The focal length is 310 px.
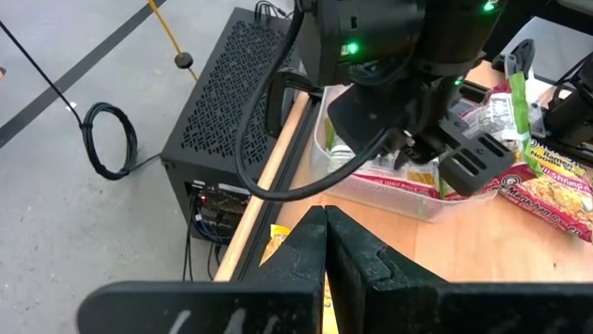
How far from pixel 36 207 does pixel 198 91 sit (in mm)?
843

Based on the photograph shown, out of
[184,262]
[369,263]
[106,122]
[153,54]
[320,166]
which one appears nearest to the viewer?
[369,263]

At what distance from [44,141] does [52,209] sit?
1.039ft

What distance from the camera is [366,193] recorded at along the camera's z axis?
0.343 m

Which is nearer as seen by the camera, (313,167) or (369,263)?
(369,263)

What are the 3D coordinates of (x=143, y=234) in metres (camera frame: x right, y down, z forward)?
(-0.555, 0.246, 1.101)

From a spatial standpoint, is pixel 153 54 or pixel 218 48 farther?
pixel 153 54

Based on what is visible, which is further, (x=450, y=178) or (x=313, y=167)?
(x=313, y=167)

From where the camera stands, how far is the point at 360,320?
6.6cm

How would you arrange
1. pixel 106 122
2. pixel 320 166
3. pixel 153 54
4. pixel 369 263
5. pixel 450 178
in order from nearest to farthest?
pixel 369 263 < pixel 450 178 < pixel 320 166 < pixel 106 122 < pixel 153 54

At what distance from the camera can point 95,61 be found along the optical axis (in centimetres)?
148.1

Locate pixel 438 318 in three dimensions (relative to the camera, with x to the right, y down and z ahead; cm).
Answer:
(1.7, 1.8, 3.6)

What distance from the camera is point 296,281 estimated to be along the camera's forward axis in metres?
0.057

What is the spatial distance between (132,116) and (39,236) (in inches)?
22.91

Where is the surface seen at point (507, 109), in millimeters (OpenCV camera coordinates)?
(210, -57, 299)

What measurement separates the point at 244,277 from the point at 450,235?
244 millimetres

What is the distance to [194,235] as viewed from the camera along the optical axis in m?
1.061

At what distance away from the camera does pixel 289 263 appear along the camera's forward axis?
0.210 ft

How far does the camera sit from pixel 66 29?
156.0cm

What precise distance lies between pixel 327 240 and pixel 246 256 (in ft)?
0.739

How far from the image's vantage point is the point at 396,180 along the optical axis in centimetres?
33.3

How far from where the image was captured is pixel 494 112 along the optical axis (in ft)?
0.998

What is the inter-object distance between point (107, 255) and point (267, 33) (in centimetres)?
91.7
